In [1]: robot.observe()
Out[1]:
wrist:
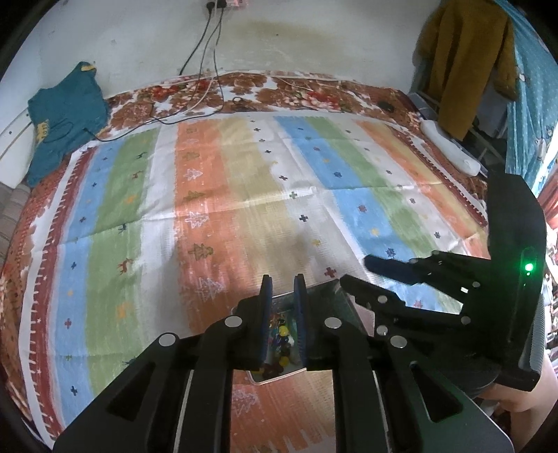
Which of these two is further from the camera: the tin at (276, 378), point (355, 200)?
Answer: point (355, 200)
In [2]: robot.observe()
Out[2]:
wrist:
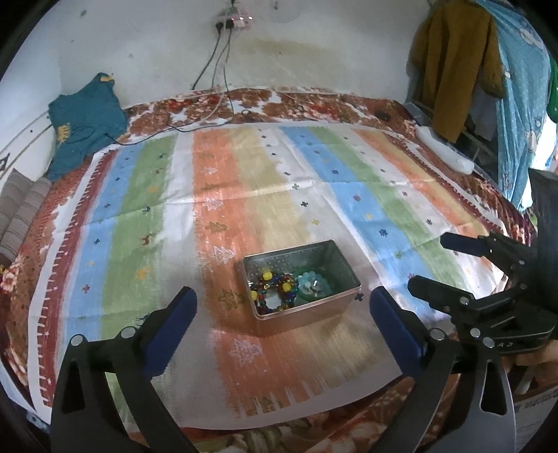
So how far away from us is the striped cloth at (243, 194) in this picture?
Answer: 462 mm
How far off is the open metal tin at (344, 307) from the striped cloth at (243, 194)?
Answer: 311 mm
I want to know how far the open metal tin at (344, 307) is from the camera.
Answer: 282 mm
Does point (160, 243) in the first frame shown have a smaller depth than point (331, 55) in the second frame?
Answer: yes
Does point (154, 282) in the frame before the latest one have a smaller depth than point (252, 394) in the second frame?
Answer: no
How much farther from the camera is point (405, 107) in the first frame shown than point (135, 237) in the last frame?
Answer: 553 mm
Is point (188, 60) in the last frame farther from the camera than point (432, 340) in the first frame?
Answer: yes
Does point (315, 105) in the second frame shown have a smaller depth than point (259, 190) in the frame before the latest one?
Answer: no
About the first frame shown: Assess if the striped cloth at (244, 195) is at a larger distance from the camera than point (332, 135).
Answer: no
